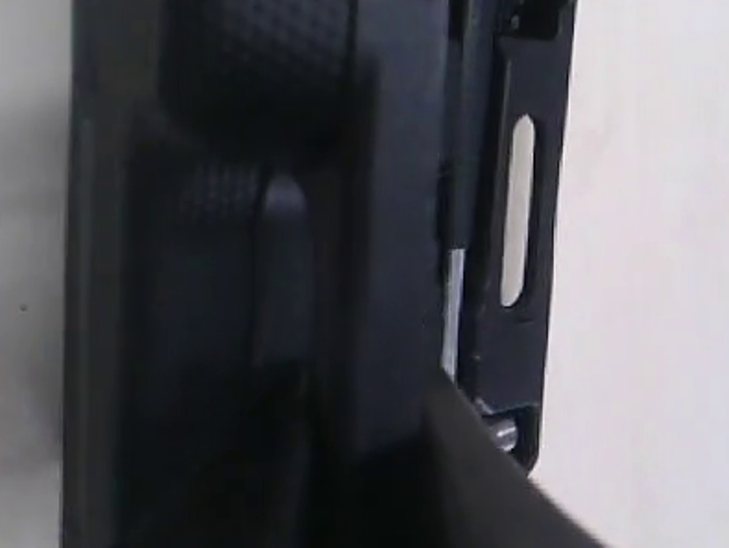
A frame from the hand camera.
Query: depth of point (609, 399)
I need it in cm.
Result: Approx. 59.2 centimetres
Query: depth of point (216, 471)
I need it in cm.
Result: Approx. 8.8 centimetres
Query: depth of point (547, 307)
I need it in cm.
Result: Approx. 48.8 centimetres
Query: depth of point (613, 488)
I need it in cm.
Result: Approx. 60.6 centimetres
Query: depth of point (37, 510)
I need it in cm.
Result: Approx. 34.3 centimetres
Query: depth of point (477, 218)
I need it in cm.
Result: Approx. 43.4 centimetres
